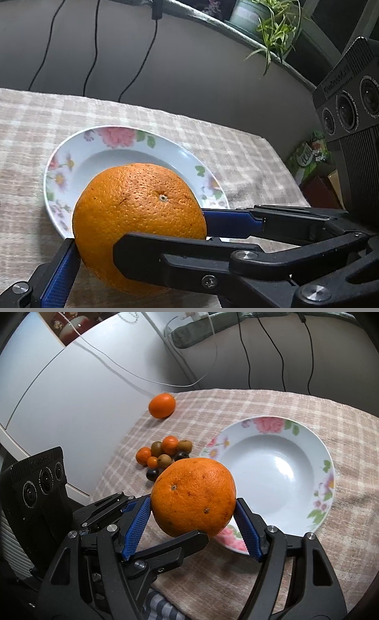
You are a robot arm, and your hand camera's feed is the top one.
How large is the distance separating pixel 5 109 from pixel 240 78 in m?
0.519

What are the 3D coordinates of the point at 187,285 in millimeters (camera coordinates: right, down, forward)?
(1, 42, 67)

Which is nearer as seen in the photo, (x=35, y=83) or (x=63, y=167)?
(x=63, y=167)

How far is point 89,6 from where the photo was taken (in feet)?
1.114

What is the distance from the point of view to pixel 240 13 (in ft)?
1.768

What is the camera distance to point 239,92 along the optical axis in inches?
23.56

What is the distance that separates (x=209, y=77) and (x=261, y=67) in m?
0.156

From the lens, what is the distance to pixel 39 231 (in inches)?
5.85

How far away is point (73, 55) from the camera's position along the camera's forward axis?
1.281 feet

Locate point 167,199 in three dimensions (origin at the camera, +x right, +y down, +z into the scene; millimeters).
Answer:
(-10, 20, 104)

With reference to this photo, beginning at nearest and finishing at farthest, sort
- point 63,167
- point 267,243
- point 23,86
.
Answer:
point 63,167 → point 267,243 → point 23,86

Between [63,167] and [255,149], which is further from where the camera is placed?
[255,149]

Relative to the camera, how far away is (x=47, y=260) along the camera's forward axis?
133 mm

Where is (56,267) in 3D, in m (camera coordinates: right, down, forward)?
(-0.053, 0.046, 0.074)

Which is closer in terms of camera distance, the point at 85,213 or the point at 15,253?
the point at 85,213

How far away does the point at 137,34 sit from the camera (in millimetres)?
414

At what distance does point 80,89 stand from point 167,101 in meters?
0.205

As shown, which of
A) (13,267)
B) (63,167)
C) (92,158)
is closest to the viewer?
(13,267)

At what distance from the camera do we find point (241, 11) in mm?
536

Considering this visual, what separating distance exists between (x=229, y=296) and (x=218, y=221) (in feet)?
0.278

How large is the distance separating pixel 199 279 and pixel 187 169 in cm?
20.2

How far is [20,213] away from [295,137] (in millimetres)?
867

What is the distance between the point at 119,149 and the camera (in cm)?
24.2
